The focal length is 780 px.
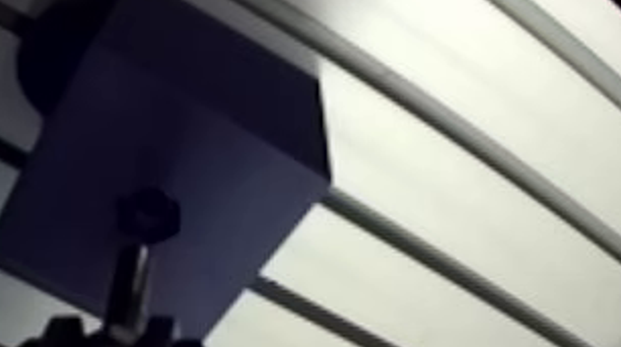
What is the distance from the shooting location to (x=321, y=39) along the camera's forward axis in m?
0.272

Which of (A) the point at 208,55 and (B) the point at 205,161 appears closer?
(B) the point at 205,161

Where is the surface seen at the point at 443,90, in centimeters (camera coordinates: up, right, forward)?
(3.0, 4.7, 27.5)

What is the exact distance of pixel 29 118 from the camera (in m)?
0.274

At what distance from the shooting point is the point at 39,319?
0.323 meters

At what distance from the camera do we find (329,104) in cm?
27.7

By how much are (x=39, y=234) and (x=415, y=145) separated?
0.139 m

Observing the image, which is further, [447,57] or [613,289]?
[613,289]

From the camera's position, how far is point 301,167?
20.8 cm

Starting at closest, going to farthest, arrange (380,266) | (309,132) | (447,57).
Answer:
(309,132) → (447,57) → (380,266)

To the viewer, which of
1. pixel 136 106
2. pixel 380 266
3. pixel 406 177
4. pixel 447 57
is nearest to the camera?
pixel 136 106

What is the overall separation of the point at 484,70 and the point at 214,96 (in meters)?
0.110

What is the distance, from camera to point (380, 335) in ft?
1.083

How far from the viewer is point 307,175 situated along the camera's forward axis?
21.0 cm

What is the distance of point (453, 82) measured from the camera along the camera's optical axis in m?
0.274

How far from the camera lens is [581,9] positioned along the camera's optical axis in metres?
0.261

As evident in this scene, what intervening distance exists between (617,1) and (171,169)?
0.551 feet

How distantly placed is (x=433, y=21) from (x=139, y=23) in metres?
0.102

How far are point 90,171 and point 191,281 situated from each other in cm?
4.5

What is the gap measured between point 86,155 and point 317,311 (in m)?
0.156

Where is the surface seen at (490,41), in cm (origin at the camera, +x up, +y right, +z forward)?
(4.7, 6.3, 26.7)

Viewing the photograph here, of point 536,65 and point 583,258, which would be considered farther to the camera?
point 583,258

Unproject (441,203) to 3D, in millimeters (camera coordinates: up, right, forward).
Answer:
(-11, 50, 298)
